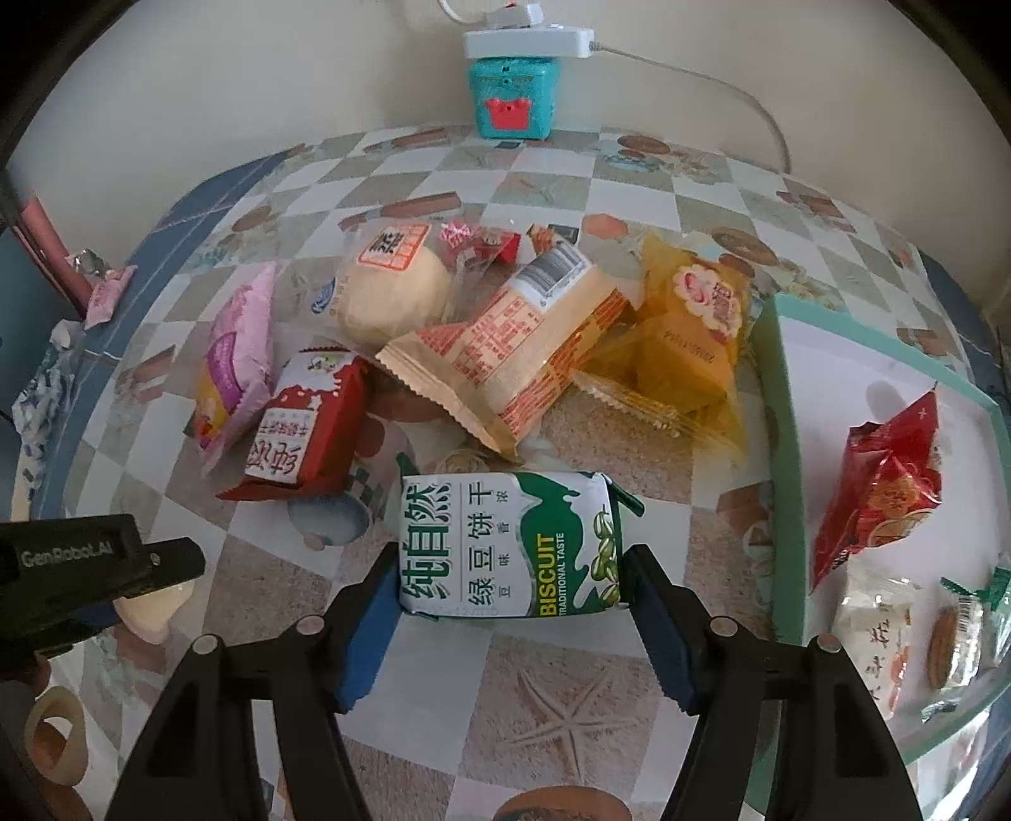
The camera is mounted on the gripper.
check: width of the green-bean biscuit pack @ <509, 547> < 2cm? no
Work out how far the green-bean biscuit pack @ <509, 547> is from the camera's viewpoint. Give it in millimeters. 99mm
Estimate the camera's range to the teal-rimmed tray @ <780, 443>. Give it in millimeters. 135mm
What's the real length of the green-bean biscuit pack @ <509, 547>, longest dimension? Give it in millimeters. 61mm
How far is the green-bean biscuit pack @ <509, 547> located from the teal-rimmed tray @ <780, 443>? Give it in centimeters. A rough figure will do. 12cm
